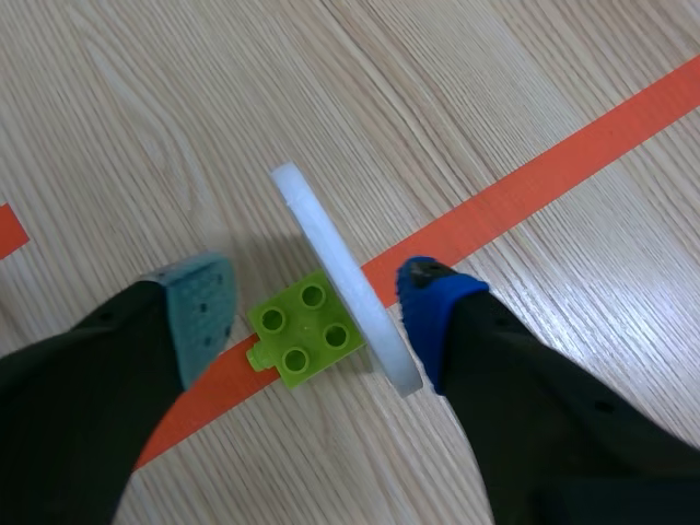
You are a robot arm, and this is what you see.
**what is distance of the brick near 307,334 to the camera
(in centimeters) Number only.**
15.5

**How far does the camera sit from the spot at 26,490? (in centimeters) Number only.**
6.9

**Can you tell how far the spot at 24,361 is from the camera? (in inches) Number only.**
2.9

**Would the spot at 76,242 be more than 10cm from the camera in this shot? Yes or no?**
yes

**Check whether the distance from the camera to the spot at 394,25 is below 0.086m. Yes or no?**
no

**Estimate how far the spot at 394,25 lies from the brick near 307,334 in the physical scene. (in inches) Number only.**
6.0

